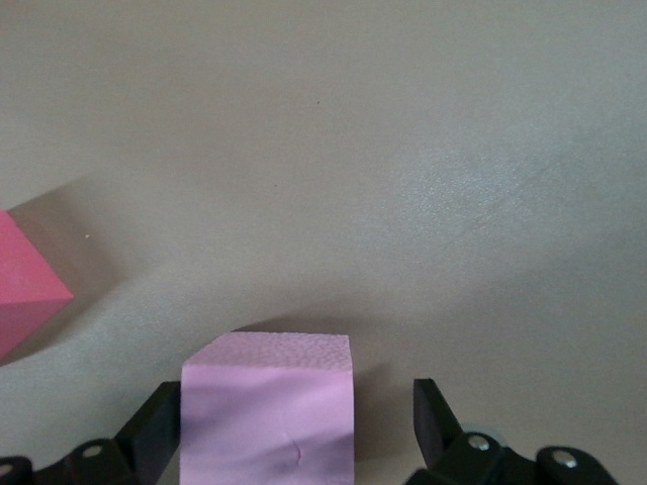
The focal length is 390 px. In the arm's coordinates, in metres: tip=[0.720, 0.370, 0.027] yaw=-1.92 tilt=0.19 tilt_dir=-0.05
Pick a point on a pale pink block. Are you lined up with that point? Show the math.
Pale pink block: at (268, 413)
Where the gripper would land: (299, 386)
Gap right in the picture ≈ -0.007 m
Gap up in the picture ≈ -0.001 m
Picture right, in the arm's axes = (cos(yaw), sin(yaw)) = (cos(-1.92), sin(-1.92)) = (-0.342, -0.940)
Picture up, in the arm's axes = (-sin(yaw), cos(yaw)) = (0.940, -0.342)
Move = gap right × picture right + gap up × picture up = -0.007 × (-0.342, -0.940) + (-0.001) × (0.940, -0.342) = (0.001, 0.007) m
New position = tip + move = (0.720, 0.370) + (0.001, 0.007) = (0.721, 0.377) m
Distance to move = √(0.001² + 0.007²) = 0.007 m
Lined up (within 0.02 m)? 0.007 < 0.02, so yes
